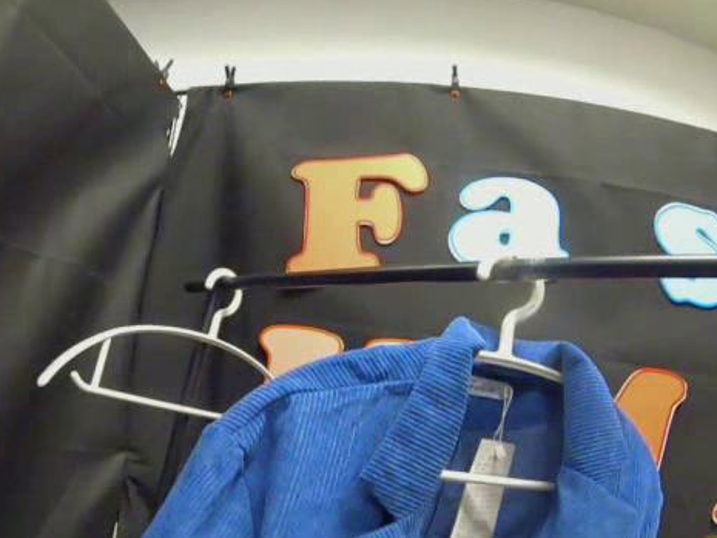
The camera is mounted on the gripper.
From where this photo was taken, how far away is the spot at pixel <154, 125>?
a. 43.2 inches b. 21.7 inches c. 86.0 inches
a

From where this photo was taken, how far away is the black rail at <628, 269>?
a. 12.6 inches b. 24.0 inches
a

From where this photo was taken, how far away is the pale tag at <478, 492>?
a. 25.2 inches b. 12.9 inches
b

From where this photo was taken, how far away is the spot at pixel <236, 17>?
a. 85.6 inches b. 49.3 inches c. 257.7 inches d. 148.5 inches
a

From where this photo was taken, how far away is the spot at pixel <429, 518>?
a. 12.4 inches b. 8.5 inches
a

